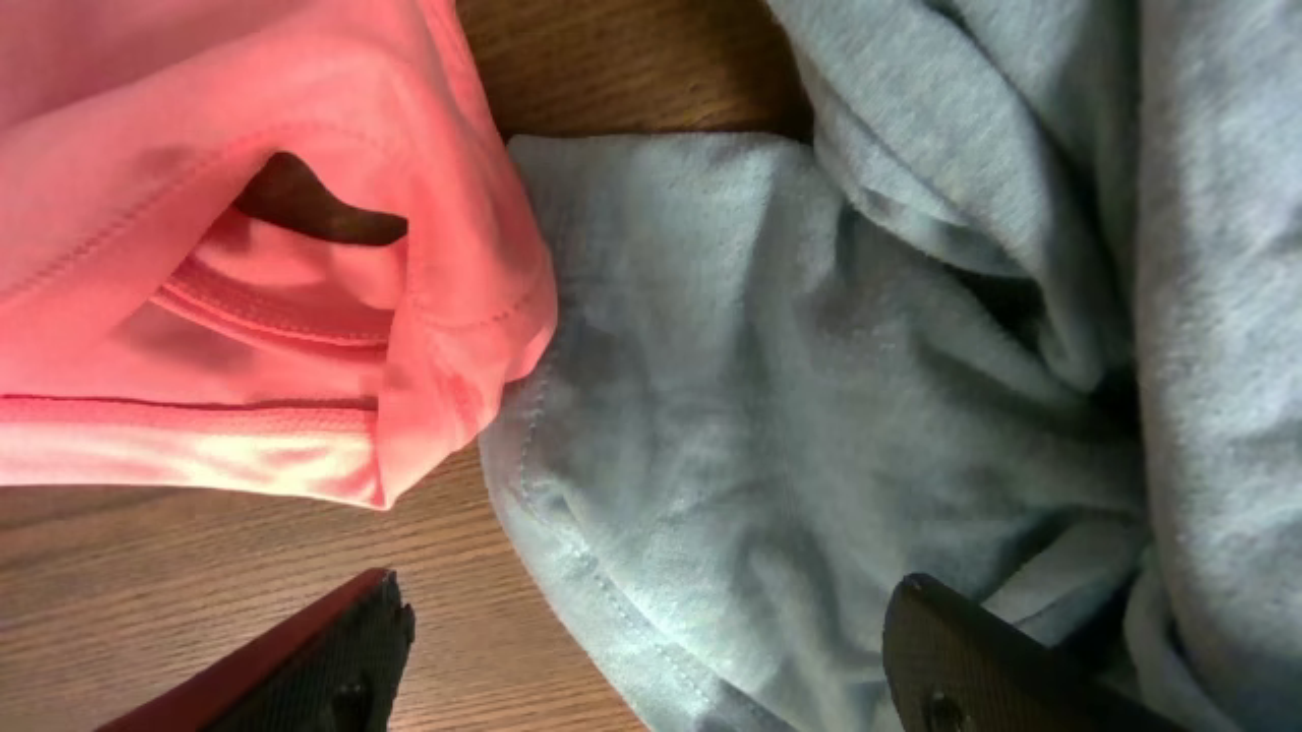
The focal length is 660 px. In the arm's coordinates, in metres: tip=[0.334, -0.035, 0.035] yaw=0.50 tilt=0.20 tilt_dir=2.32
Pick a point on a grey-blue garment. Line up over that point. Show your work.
Grey-blue garment: at (810, 419)
Where the gripper would land: (654, 501)
Gap right in the picture ≈ 0.028 m
Gap up in the picture ≈ 0.019 m
Picture right, in the arm's axes = (cos(yaw), sin(yaw)) = (cos(0.50), sin(0.50)) = (0.878, 0.479)
Picture up, in the arm's axes = (-sin(yaw), cos(yaw)) = (-0.479, 0.878)
Move = gap right · picture right + gap up · picture up = 0.028 · (0.878, 0.479) + 0.019 · (-0.479, 0.878) = (0.015, 0.030) m
New position = tip + move = (0.334, -0.035) + (0.015, 0.030) = (0.349, -0.005) m
Distance to move = √(0.015² + 0.030²) = 0.034 m
Lined up before the move (within 0.02 m)? 0.034 ≥ 0.02, so no
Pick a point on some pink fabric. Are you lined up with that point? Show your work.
Pink fabric: at (241, 356)
Where the gripper would land: (654, 501)
Gap right in the picture ≈ -0.083 m
Gap up in the picture ≈ 0.026 m
Picture right, in the arm's axes = (cos(yaw), sin(yaw)) = (cos(0.50), sin(0.50)) = (0.878, 0.479)
Picture up, in the arm's axes = (-sin(yaw), cos(yaw)) = (-0.479, 0.878)
Move = gap right · picture right + gap up · picture up = -0.083 · (0.878, 0.479) + 0.026 · (-0.479, 0.878) = (-0.085, -0.017) m
New position = tip + move = (0.334, -0.035) + (-0.085, -0.017) = (0.249, -0.052) m
Distance to move = √((-0.085)² + (-0.017)²) = 0.087 m
Lined up (within 0.02 m)? 0.087 ≥ 0.02, so no
